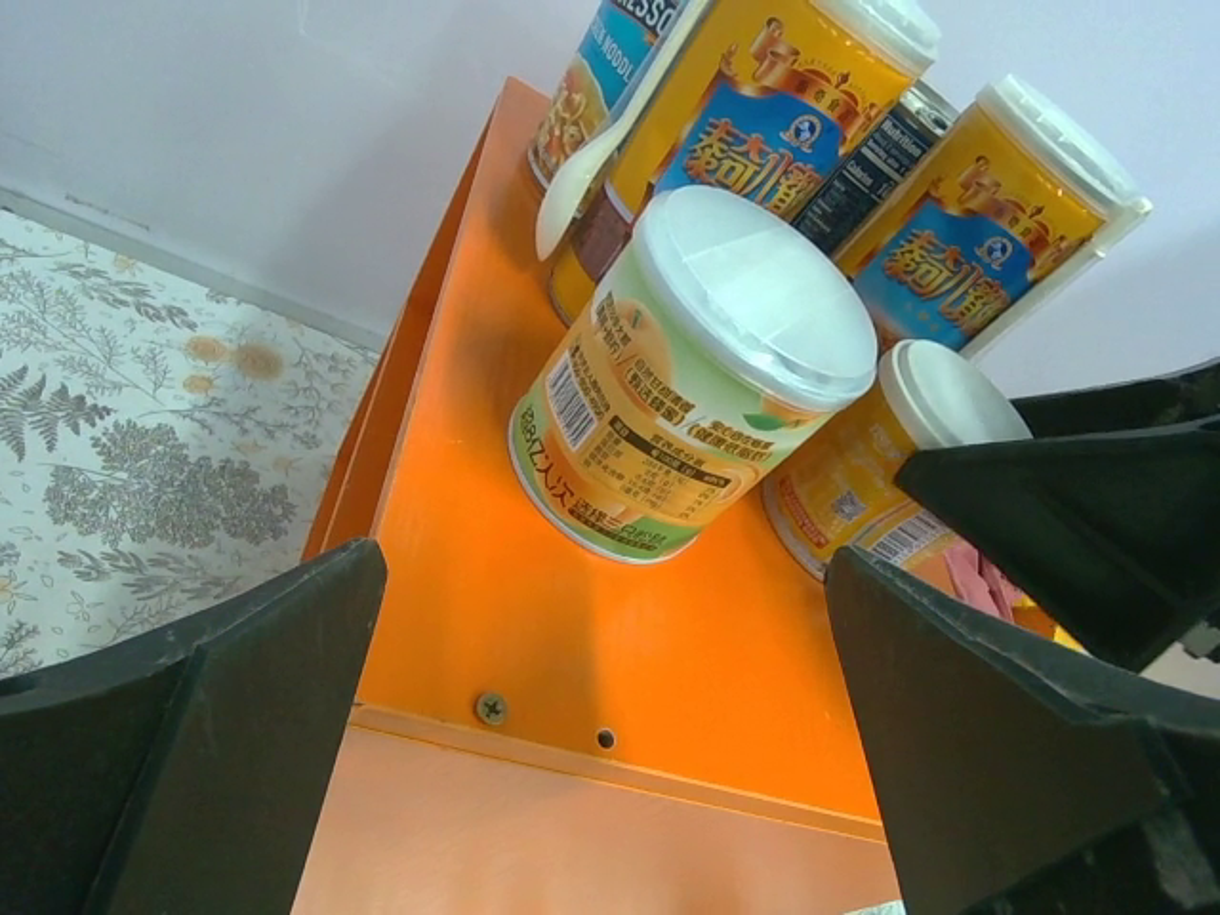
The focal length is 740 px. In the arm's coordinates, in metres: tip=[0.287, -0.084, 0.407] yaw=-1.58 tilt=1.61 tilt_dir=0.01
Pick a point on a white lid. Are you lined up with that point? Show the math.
White lid: pixel (748, 286)
Spot straight below the gripper: (487, 668)
Offset right in the picture ≈ 0.020 m
Offset up in the picture ≈ 0.067 m
Picture right, in the arm's axes = (cos(yaw), sin(yaw)) = (cos(-1.58), sin(-1.58)) = (-0.009, -1.000)
Picture up, in the arm's axes = (-sin(yaw), cos(yaw)) = (1.000, -0.009)
Move = offset right × picture right + offset up × picture up = 0.020 × (-0.009, -1.000) + 0.067 × (1.000, -0.009) = (0.067, -0.021) m
New position = tip + move = (0.287, -0.084) + (0.067, -0.021) = (0.354, -0.105) m
Distance to move = √(0.067² + (-0.021)²) = 0.070 m
Lined up (within 0.02 m)? 0.070 ≥ 0.02, so no
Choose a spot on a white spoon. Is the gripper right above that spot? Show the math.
White spoon: pixel (578, 172)
Spot straight below the gripper: (487, 668)
Offset right in the picture ≈ -0.009 m, after correcting for the viewing angle (in raw pixels, the point is right of the landing spot)
Offset up in the picture ≈ 0.164 m
Picture right, in the arm's axes = (cos(yaw), sin(yaw)) = (cos(-1.58), sin(-1.58)) = (-0.009, -1.000)
Picture up, in the arm's axes = (-sin(yaw), cos(yaw)) = (1.000, -0.009)
Move = offset right × picture right + offset up × picture up = -0.009 × (-0.009, -1.000) + 0.164 × (1.000, -0.009) = (0.164, 0.008) m
New position = tip + move = (0.287, -0.084) + (0.164, 0.008) = (0.451, -0.076) m
Distance to move = √(0.164² + 0.008²) = 0.164 m
Lined up (within 0.02 m)? 0.164 ≥ 0.02, so no
